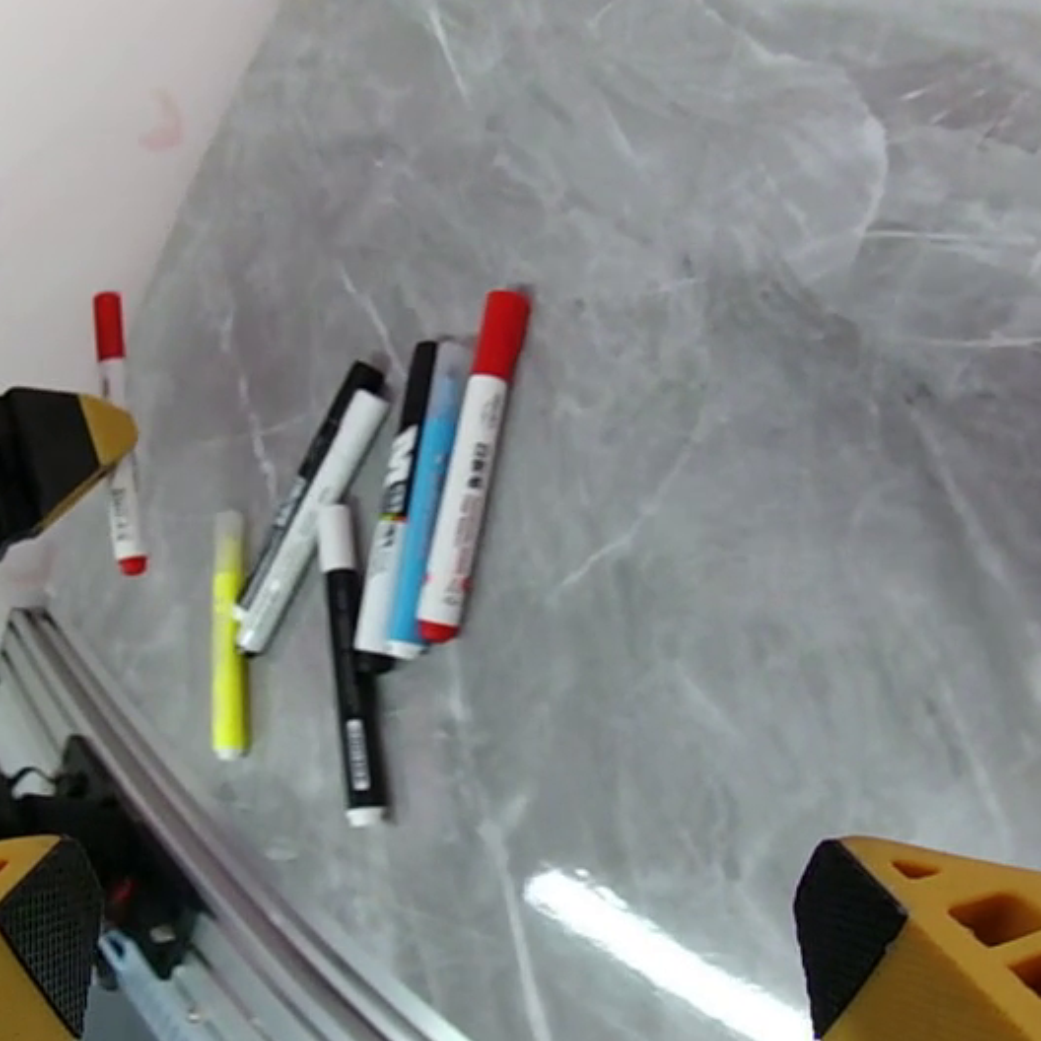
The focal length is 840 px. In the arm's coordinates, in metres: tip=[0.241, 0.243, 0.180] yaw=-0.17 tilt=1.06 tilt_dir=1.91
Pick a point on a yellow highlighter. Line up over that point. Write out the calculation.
Yellow highlighter: at (229, 663)
Going straight down, the gripper lands at: (837, 817)
Gap right in the picture ~ -0.287 m
Gap up in the picture ~ 0.084 m
Picture right, in the arm's axes = (cos(yaw), sin(yaw)) = (cos(-0.17), sin(-0.17)) = (0.986, -0.169)
Picture up, in the arm's axes = (-sin(yaw), cos(yaw)) = (0.169, 0.986)
Move = gap right * picture right + gap up * picture up = -0.287 * (0.986, -0.169) + 0.084 * (0.169, 0.986) = (-0.269, 0.131) m
Target = tip + move = (0.241, 0.243) + (-0.269, 0.131) = (-0.028, 0.374) m
Distance to move = sqrt((-0.269)**2 + 0.131**2) = 0.299 m
Already lined up (within 0.02 m)? 0.299 >= 0.02, so no
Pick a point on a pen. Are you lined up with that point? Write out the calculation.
Pen: at (117, 493)
Going straight down, the gripper lands at: (837, 817)
Gap right in the picture ~ -0.292 m
Gap up in the picture ~ 0.156 m
Picture right, in the arm's axes = (cos(yaw), sin(yaw)) = (cos(-0.17), sin(-0.17)) = (0.986, -0.169)
Picture up, in the arm's axes = (-sin(yaw), cos(yaw)) = (0.169, 0.986)
Move = gap right * picture right + gap up * picture up = -0.292 * (0.986, -0.169) + 0.156 * (0.169, 0.986) = (-0.262, 0.203) m
Target = tip + move = (0.241, 0.243) + (-0.262, 0.203) = (-0.021, 0.446) m
Distance to move = sqrt((-0.262)**2 + 0.203**2) = 0.331 m
Lined up (within 0.02 m)? 0.331 >= 0.02, so no
